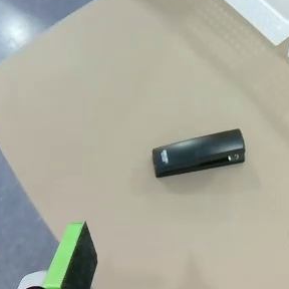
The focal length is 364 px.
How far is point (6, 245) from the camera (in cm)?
130.0
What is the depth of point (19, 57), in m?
0.550
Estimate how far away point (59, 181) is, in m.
0.471
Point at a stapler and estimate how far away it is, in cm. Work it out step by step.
Location: (200, 152)
Edges: (153, 163), (244, 144)
Span in the image = √((244 - 153)² + (163 - 144)²) = 93 px
Actual span ≈ 11.4 cm
Depth = focal length · actual span / span in the image = 364 · 11.4 / 93 = 44.6 cm
